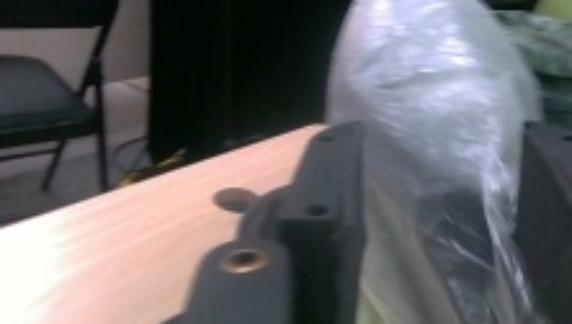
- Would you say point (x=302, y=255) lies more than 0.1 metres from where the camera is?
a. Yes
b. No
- b
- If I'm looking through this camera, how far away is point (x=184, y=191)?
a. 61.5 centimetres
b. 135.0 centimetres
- a
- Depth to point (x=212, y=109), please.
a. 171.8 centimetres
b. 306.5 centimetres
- a
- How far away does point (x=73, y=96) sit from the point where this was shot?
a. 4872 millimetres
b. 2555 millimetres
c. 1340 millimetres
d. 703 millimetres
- c
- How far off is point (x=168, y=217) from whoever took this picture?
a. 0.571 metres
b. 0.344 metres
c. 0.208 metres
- a
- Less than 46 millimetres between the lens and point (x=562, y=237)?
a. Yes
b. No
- b
